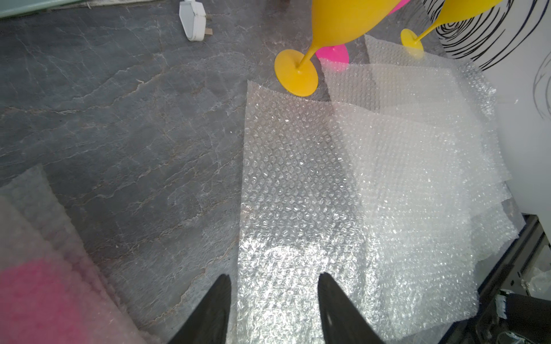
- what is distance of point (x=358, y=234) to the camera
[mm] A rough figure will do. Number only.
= 262
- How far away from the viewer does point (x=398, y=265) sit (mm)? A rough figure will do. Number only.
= 275
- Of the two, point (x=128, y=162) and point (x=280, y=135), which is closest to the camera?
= point (x=128, y=162)
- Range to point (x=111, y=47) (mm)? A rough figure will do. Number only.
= 201
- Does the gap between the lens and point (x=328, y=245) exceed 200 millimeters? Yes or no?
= Yes
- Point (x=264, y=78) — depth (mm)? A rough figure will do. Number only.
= 264
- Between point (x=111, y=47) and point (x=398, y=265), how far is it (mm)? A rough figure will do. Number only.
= 433
